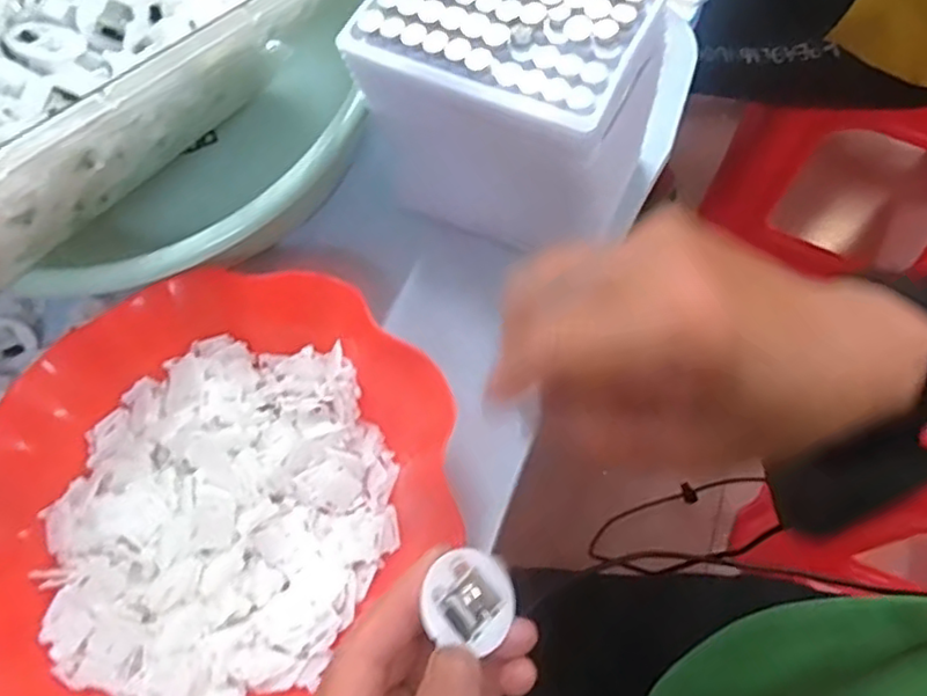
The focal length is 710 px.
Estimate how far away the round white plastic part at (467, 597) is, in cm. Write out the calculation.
Edges: (474, 548), (475, 657)
Actual size ≈ 3.7 cm
Size in pixels = √((475 - 474)² + (657 - 548)²) = 109 px
Depth = focal length × actual size / size in pixels = 710 × 3.7 / 109 = 24.1 cm
